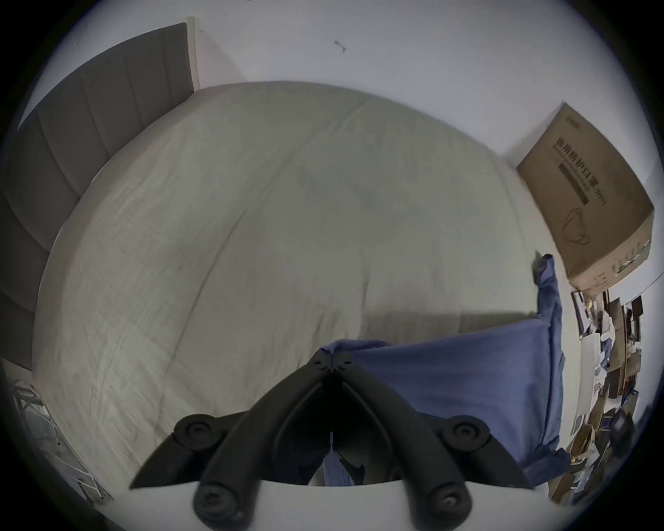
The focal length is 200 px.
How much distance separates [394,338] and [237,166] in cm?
29.4

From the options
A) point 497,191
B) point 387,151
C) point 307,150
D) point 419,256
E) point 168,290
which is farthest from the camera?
point 497,191

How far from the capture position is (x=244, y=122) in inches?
11.85

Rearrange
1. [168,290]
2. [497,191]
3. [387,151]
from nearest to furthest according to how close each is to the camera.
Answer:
1. [168,290]
2. [387,151]
3. [497,191]

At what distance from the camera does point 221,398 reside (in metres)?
0.122

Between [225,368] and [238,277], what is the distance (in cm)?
8.4

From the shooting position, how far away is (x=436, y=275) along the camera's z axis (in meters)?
0.209

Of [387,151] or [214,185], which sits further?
[387,151]

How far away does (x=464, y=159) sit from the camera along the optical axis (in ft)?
1.281

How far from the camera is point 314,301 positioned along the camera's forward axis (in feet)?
0.570

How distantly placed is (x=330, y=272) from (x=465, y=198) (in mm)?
300

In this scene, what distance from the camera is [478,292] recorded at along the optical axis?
210 millimetres

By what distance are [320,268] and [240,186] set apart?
0.496 ft

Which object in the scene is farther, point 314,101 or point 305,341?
point 314,101

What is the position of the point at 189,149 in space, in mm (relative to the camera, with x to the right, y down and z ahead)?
(-255, -209, 248)

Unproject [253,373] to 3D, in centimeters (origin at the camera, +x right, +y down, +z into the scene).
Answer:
(-6.5, 8.8, 13.8)

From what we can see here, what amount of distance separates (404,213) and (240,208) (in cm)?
20.4

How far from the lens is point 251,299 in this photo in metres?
0.165

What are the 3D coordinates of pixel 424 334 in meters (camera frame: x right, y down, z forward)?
(0.093, 0.069, 0.176)

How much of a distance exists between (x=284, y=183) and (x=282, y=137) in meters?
0.129

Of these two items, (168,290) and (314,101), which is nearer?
(168,290)

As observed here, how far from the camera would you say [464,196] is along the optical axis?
11.79 inches

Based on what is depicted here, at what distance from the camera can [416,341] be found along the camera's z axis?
0.172 metres
